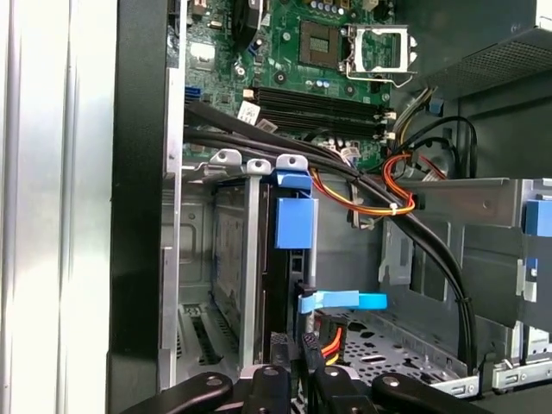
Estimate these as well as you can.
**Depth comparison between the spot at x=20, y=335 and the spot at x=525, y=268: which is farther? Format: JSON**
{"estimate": "spot at x=20, y=335"}

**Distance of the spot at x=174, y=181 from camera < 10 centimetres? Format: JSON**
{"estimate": false}

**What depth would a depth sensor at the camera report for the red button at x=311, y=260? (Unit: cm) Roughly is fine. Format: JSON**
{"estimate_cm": null}

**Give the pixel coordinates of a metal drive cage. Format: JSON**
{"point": [228, 258]}

